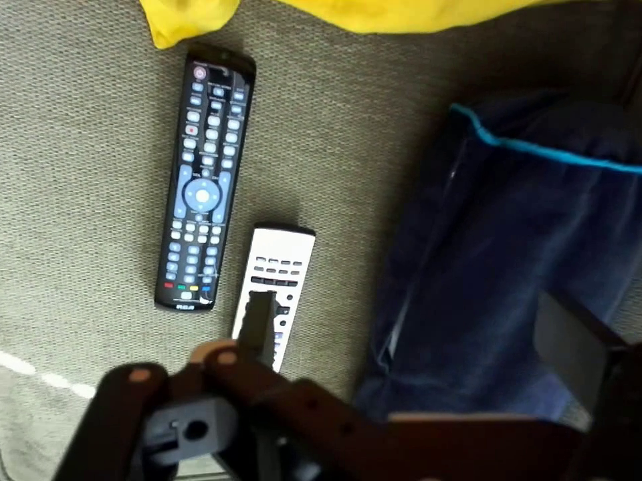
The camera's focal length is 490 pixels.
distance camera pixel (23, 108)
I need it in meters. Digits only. 0.34
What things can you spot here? Two remotes, dark blue fabric, yellow material, gripper
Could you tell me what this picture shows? A robot gripper is held above a woven grey-brown surface with two remote controls, a dark blue fabric item and some yellow material on it.
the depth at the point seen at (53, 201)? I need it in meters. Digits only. 0.37
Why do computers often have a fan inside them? The fan moves air through the computer to keep its parts from overheating.
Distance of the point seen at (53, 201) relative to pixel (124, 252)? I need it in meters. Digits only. 0.06
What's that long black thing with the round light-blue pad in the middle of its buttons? It's a remote control.
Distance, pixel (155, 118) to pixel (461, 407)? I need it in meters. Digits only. 0.32
